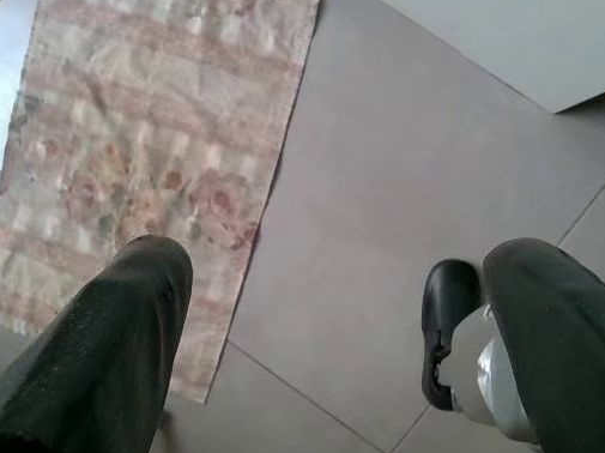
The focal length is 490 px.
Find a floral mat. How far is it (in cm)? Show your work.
Position in the image: (152, 118)
Opposite edges: (14, 112), (271, 182)
Span in the image = √((271 - 14)² + (182 - 112)²) = 266 px
Physical span ≈ 38.1 cm
Depth = focal length × physical span / span in the image = 490 × 38.1 / 266 = 70.2 cm
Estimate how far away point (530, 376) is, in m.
0.087
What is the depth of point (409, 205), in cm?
63.1
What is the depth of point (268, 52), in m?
0.627
